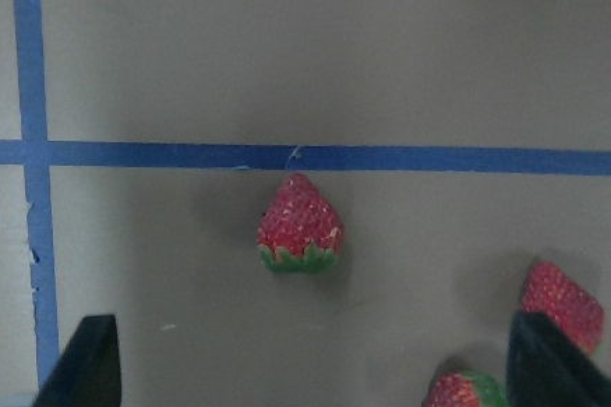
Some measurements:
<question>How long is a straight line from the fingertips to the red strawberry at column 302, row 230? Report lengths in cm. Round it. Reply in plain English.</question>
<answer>About 7 centimeters.</answer>
